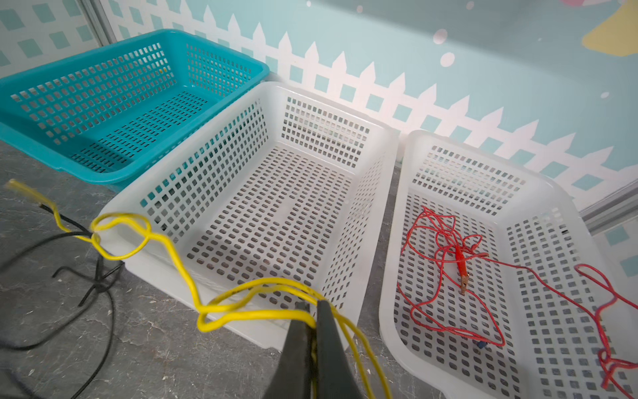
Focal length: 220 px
Checking: how far is pixel column 100, row 25 from my camera right now, in inches? -> Approx. 22.5 inches.
Tell me the distance between pixel column 434, row 357 and pixel column 553, row 359. (Unit: inches) -> Approx. 5.6 inches.
Camera distance of pixel column 553, row 359, in inches? -> Approx. 10.7 inches.
Measured from the camera, is pixel column 50, row 126 farther than pixel column 434, row 357? -> Yep.
Let me check the distance from pixel column 260, row 109 to pixel column 50, row 126. (Unit: inches) -> Approx. 12.8 inches.
How far off is pixel column 260, row 109 from whoever took this picture, in inches? -> Approx. 15.9 inches.
